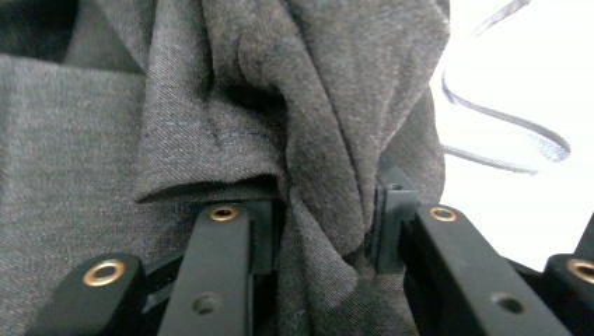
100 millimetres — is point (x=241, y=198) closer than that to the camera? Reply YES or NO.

YES

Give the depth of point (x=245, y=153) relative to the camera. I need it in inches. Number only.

3.1

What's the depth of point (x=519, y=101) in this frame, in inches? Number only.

7.8

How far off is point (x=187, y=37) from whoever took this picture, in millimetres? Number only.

87

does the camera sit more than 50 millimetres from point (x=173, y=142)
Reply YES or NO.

YES

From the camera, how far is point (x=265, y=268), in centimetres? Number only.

8.2

